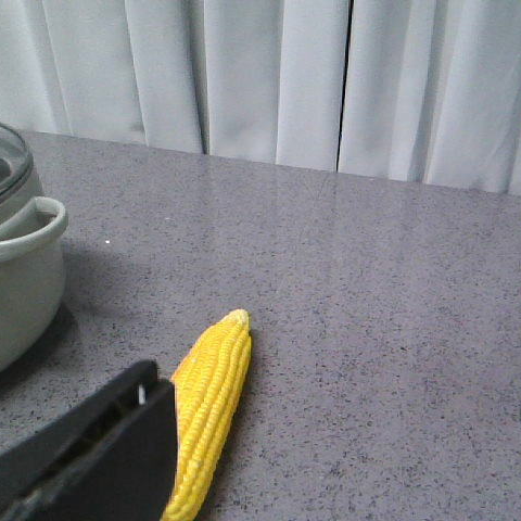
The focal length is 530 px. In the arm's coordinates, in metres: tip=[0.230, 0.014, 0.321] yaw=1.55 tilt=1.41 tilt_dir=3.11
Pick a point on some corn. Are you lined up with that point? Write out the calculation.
Corn: pixel (210, 407)
Spot straight below the gripper: below the picture
Offset right in the picture ≈ -0.075 m
Offset up in the picture ≈ 0.154 m
Picture right, in the arm's axes = (cos(yaw), sin(yaw)) = (cos(1.55), sin(1.55)) = (0.021, 1.000)
Picture up, in the arm's axes = (-sin(yaw), cos(yaw)) = (-1.000, 0.021)
Move = offset right · picture right + offset up · picture up = -0.075 · (0.021, 1.000) + 0.154 · (-1.000, 0.021) = (-0.156, -0.072) m
New position = tip + move = (0.230, 0.014) + (-0.156, -0.072) = (0.074, -0.058) m
Length of the move = √((-0.156)² + (-0.072)²) = 0.172 m
Lined up (within 0.02 m)? 0.172 ≥ 0.02, so no
